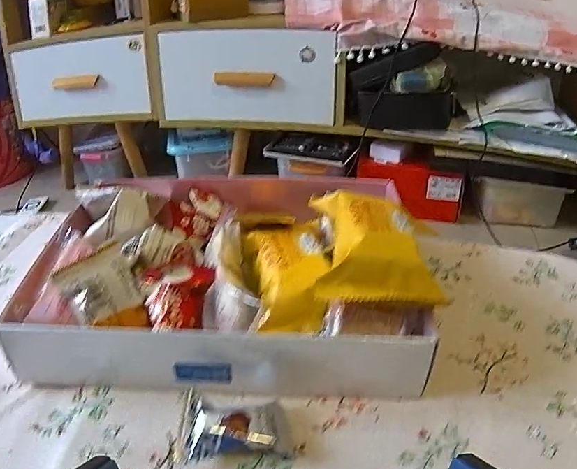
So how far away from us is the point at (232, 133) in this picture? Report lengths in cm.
120.2 centimetres

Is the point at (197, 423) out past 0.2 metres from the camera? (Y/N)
Y

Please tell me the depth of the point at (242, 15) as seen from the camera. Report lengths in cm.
101.0 centimetres

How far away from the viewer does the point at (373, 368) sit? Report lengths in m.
0.268 metres

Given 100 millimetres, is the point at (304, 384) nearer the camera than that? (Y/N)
N

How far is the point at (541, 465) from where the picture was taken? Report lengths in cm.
23.6 centimetres

